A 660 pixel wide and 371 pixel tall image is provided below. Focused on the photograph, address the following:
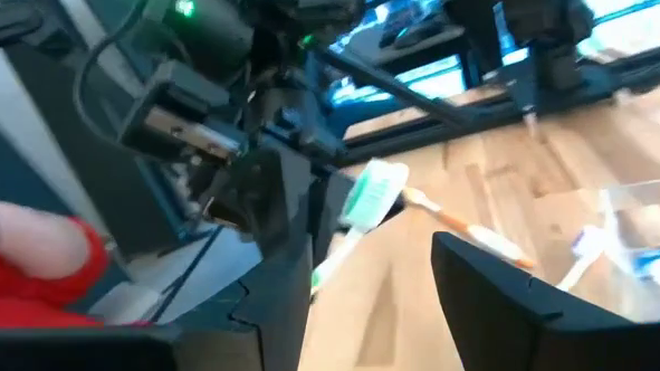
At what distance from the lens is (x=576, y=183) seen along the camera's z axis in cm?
35.9

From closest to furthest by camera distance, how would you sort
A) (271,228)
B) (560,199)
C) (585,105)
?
(271,228) < (560,199) < (585,105)

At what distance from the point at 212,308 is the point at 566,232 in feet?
1.13

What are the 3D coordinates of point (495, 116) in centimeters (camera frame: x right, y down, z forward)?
(24.0, -10.0, 51.0)

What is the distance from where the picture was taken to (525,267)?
0.991ft

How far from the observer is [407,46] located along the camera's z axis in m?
0.87

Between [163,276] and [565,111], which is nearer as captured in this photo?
[565,111]

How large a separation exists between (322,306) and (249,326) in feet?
1.08

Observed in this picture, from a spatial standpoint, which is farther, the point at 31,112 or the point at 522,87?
the point at 31,112

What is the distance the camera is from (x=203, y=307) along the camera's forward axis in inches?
2.47

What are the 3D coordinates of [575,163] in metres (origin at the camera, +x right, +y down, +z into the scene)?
(0.271, -0.024, 0.383)

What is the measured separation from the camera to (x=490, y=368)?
72 mm

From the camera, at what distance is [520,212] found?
0.36m

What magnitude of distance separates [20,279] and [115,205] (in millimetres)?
1928

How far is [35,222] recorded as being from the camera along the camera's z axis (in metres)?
0.62

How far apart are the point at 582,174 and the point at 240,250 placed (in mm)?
1954

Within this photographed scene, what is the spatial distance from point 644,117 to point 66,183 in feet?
8.43

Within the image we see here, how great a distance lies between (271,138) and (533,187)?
31.3cm

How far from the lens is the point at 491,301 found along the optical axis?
2.76 inches

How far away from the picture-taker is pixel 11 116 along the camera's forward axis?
6.245 feet

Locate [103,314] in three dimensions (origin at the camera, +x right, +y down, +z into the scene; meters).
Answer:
(-0.487, 0.277, 0.786)

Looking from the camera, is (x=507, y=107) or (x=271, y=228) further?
(x=507, y=107)

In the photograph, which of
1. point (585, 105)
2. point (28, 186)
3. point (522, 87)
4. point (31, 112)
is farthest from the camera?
point (31, 112)
